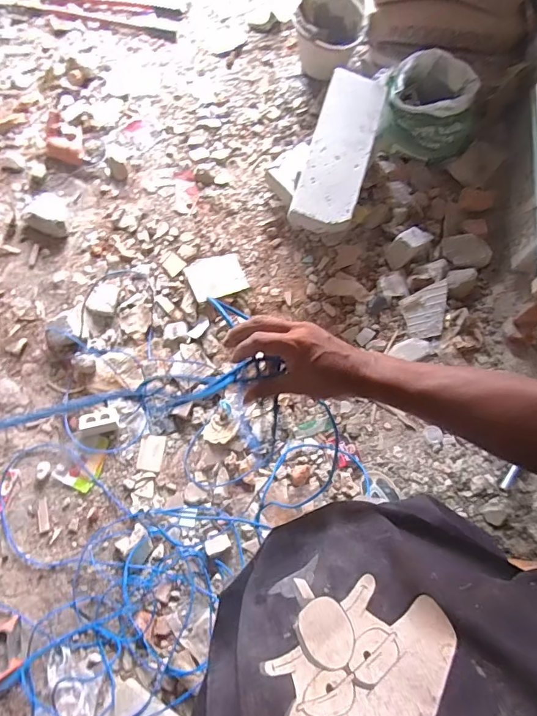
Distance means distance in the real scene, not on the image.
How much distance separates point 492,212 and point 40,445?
5.614ft

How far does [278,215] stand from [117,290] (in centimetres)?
63.6

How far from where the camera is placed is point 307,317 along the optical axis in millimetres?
1535

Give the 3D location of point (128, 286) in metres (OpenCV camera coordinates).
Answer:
(-0.499, -0.253, 1.555)

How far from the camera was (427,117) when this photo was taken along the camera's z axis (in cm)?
148.2

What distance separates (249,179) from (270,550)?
1.488 m

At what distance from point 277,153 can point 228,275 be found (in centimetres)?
52.2

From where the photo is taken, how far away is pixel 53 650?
115.3 cm

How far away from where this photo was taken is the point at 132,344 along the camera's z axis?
4.903ft

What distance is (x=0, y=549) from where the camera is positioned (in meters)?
1.257

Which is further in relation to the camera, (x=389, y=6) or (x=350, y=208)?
(x=389, y=6)

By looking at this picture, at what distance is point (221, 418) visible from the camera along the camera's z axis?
4.652ft

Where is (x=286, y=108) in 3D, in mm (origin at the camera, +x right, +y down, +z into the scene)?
(70, -966, 1691)

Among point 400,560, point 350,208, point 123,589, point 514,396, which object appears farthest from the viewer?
point 350,208

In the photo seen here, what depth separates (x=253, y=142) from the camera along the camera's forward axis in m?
1.672

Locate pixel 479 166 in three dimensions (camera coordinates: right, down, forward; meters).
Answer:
(0.740, -0.669, 1.531)

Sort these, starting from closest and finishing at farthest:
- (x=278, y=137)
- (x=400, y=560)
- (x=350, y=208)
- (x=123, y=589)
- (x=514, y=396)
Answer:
(x=400, y=560), (x=514, y=396), (x=123, y=589), (x=350, y=208), (x=278, y=137)

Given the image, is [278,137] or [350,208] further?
[278,137]

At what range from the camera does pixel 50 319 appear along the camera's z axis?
1496 millimetres

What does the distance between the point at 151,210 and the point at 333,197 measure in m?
0.687

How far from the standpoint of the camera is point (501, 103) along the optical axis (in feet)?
4.665

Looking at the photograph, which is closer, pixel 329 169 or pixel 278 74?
pixel 329 169

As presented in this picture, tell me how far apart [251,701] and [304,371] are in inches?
10.65
